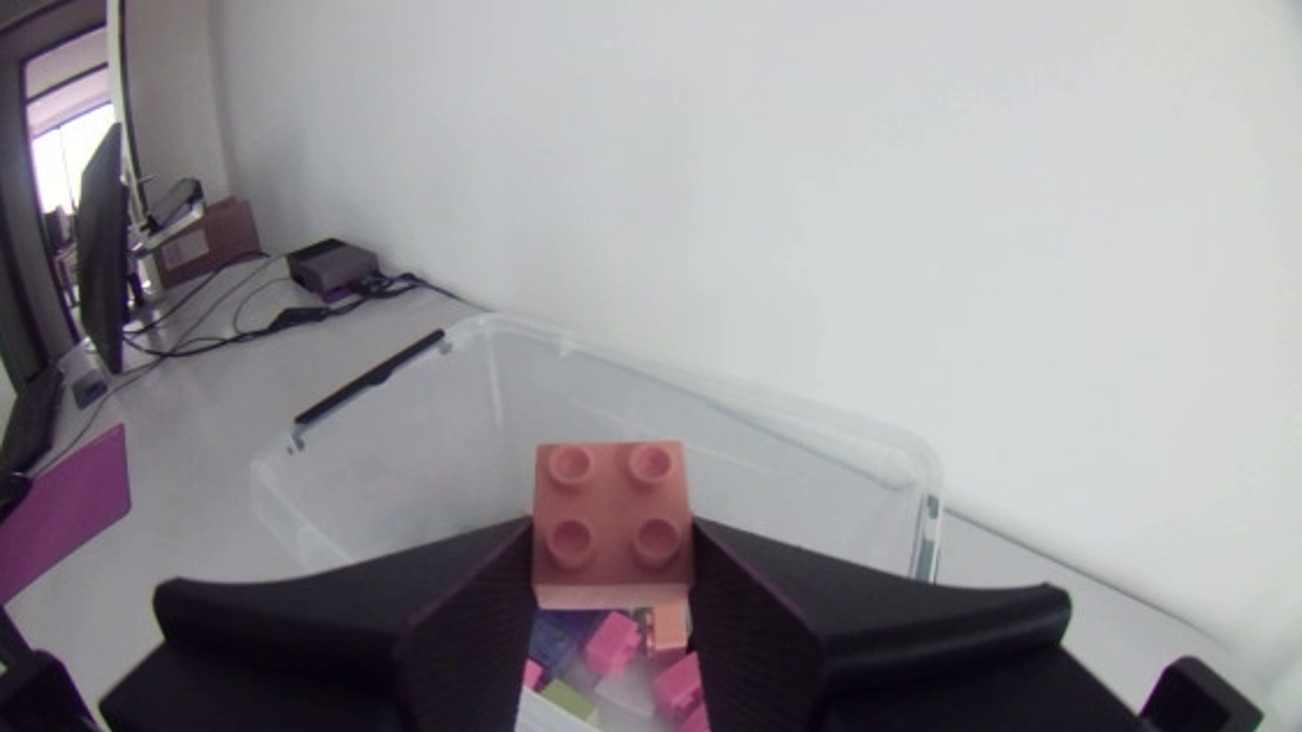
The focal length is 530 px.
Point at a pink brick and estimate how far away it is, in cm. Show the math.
Pixel: (612, 520)
Edge pixels: (608, 443), (615, 607)
Size in the image = sqrt((615 - 608)**2 + (607 - 443)**2) = 164 px
True size ~ 3.5 cm
Depth = focal length * true size / size in the image = 530 * 3.5 / 164 = 11.3 cm
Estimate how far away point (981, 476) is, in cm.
38.5
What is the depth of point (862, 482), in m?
0.24
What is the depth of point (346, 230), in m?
1.01
